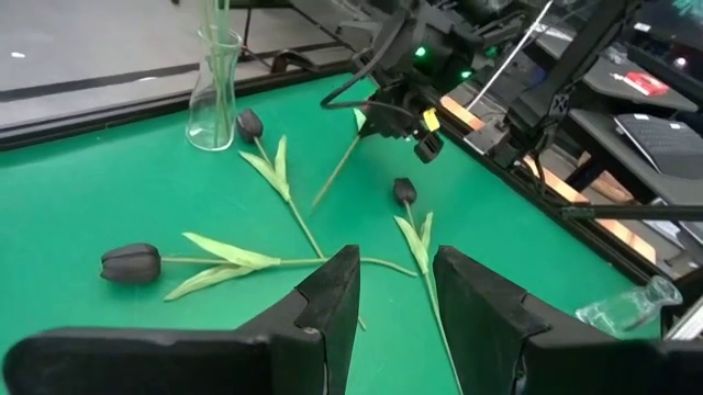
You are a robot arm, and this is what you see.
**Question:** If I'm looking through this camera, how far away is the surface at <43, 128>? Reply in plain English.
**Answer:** Estimated at 0.386 m.

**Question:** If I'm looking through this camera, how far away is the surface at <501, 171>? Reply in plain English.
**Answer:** Estimated at 0.691 m.

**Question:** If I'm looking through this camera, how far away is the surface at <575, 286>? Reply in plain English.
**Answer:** Estimated at 0.556 m.

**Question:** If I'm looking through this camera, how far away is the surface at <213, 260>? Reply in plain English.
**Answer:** Estimated at 0.363 m.

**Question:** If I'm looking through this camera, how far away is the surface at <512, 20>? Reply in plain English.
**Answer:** Estimated at 0.380 m.

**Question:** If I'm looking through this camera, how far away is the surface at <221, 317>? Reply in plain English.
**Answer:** Estimated at 0.333 m.

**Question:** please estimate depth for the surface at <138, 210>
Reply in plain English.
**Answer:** The depth is 0.376 m.

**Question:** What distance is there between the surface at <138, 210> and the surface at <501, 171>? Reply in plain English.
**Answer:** About 0.608 m, straight-line.

